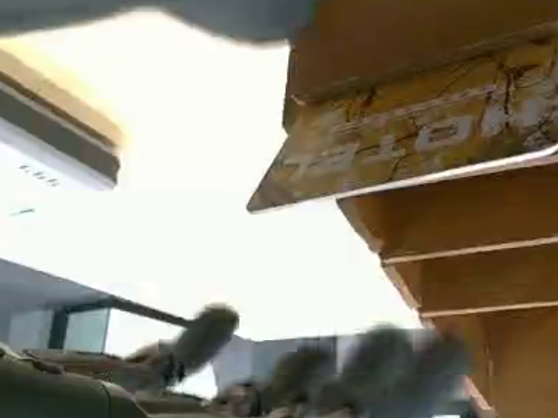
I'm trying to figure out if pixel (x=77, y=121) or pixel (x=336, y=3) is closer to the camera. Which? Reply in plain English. Pixel (x=336, y=3), I think.
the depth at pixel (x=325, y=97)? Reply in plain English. About 13.4 cm.
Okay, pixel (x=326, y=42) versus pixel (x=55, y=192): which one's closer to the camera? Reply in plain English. Pixel (x=326, y=42).
